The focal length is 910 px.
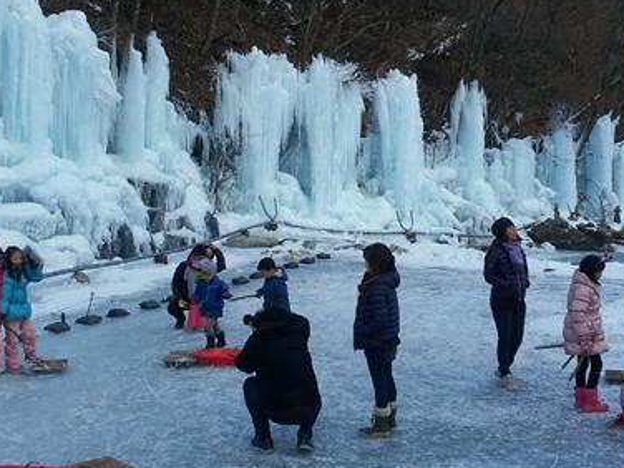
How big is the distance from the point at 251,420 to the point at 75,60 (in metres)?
10.1

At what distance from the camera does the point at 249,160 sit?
19.7 m

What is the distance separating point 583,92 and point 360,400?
26.5 metres

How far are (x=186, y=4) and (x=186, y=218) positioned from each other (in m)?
11.3

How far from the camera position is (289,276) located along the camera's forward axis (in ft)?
44.9

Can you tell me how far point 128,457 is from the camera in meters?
5.55

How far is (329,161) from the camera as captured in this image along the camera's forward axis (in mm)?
20966

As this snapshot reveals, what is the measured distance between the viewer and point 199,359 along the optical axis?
7979 mm

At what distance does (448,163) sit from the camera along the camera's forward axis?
25981 millimetres

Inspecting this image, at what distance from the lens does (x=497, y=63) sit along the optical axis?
104 feet

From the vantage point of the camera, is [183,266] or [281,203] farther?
[281,203]

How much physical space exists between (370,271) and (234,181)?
46.2 ft

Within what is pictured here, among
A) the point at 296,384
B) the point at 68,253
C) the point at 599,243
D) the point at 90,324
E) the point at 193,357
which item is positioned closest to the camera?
the point at 296,384

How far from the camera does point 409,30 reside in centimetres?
3107

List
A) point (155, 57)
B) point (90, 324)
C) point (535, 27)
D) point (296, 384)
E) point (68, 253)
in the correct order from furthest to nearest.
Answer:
point (535, 27), point (155, 57), point (68, 253), point (90, 324), point (296, 384)

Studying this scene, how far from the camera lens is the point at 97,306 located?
35.3 feet

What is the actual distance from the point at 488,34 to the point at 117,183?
19.4 meters

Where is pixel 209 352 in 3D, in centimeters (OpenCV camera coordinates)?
(-88, 102, 797)

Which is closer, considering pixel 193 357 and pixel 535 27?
pixel 193 357

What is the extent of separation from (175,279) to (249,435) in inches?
142

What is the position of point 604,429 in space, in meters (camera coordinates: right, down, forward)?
(1.96, 1.30, 6.11)

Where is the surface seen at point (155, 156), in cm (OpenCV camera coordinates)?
(-295, -146, 1713)

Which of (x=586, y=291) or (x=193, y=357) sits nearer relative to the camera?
(x=586, y=291)
